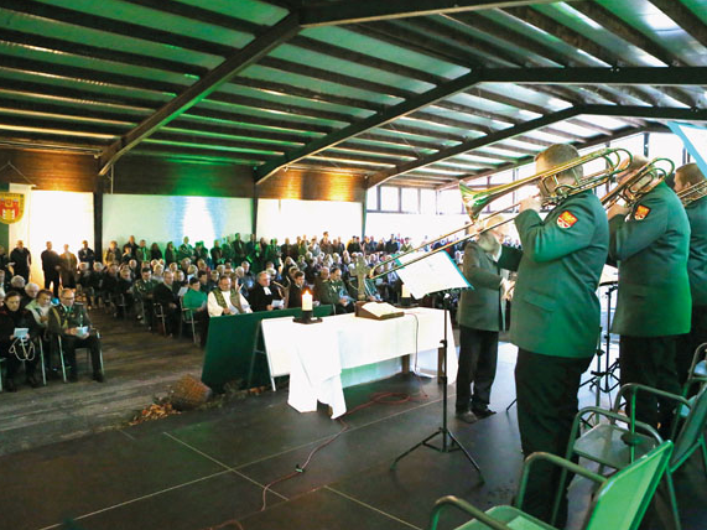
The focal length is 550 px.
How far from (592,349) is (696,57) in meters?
7.65

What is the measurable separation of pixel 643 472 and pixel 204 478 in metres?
2.60

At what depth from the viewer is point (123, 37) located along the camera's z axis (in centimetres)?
809

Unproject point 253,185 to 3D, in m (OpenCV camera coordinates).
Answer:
(-2.96, -2.36, 16.30)

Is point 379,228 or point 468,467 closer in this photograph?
point 468,467

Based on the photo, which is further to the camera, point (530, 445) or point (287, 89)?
point (287, 89)

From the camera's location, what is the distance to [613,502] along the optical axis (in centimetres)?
112

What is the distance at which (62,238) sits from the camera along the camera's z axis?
13.2 metres

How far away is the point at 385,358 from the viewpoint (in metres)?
4.81

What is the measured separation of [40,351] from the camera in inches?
218

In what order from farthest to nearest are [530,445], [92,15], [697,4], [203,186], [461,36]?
[203,186] > [461,36] > [92,15] > [697,4] > [530,445]

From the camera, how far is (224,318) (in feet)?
15.5

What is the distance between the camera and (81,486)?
3.11 m

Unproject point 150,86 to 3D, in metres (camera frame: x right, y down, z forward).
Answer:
(-3.59, -3.17, 9.82)

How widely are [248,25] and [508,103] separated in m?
7.18

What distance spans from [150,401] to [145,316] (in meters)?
4.34

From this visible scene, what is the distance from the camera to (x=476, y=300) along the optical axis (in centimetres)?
392

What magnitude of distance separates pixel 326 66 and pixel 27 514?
8977 mm

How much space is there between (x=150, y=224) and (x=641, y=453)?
14.1 m

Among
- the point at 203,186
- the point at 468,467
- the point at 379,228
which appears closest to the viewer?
the point at 468,467

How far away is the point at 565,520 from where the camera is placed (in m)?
2.48

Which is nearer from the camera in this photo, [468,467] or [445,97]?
[468,467]

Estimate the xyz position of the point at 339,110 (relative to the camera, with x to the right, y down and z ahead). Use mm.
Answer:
(-313, -3584, 12782)
